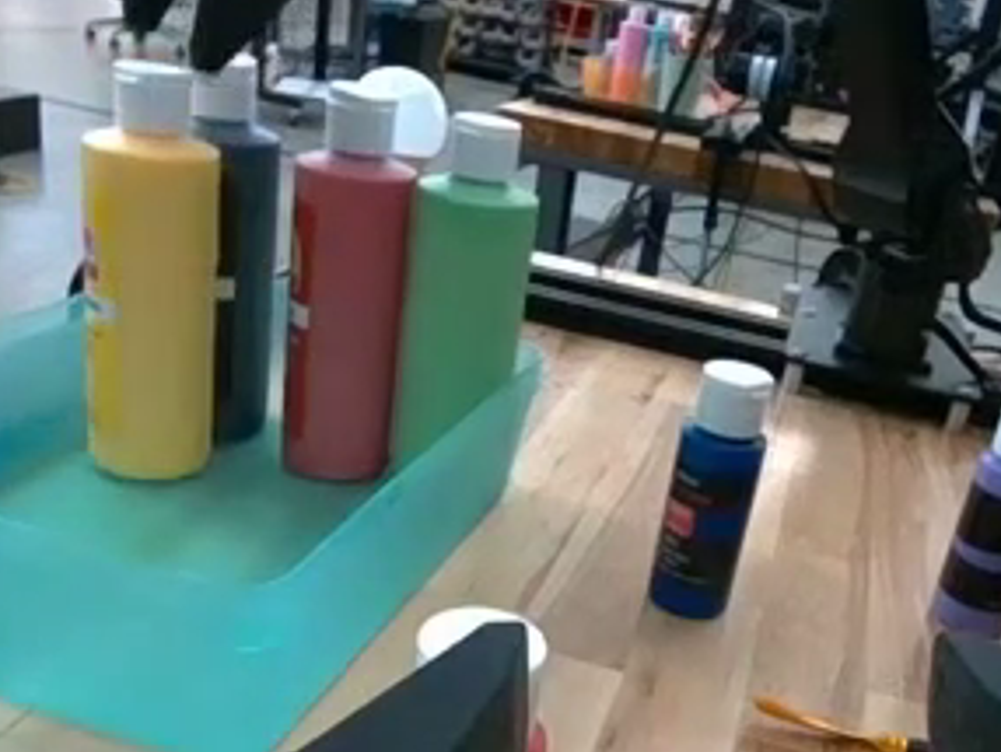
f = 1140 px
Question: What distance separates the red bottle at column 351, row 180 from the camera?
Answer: Around 0.451 m

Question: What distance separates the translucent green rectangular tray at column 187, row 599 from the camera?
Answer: Around 0.305 m

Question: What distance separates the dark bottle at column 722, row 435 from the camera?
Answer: Around 0.431 m

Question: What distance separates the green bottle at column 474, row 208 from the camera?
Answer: Around 0.449 m

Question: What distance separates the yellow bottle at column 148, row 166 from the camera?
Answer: Around 0.421 m

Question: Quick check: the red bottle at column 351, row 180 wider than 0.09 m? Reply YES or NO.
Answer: NO

